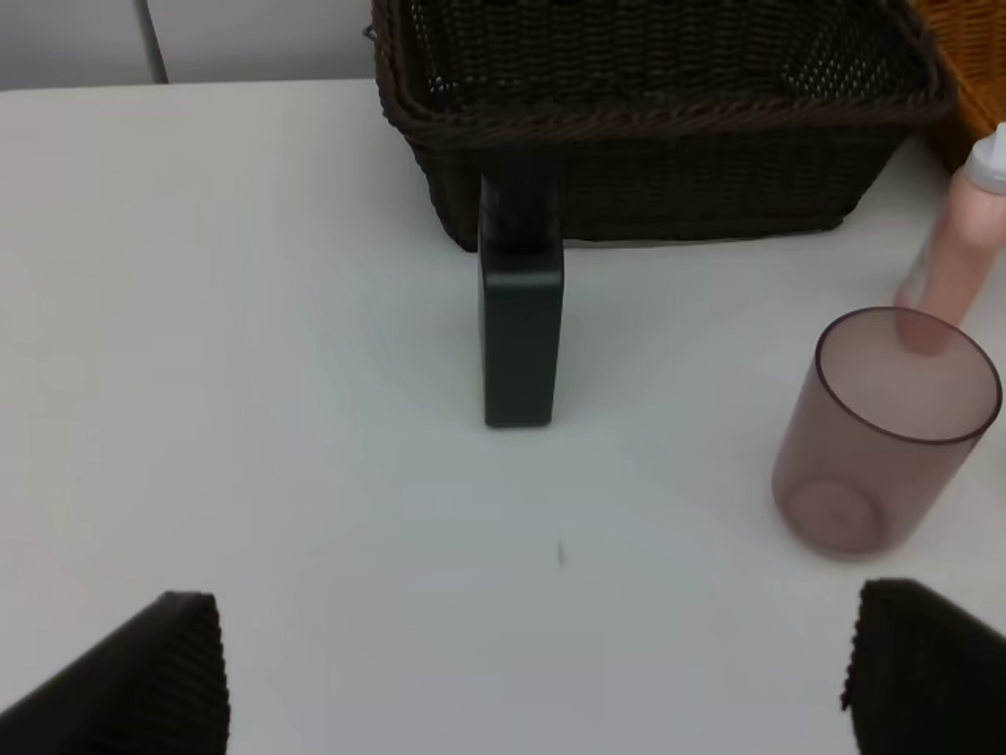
Question: The purplish cup length?
Answer: 11.0 cm.

Question: What would you say the width of the dark green pump bottle is?
Answer: 3.4 cm.

Question: Quick check: width of the purplish cup?
Answer: 6.5 cm.

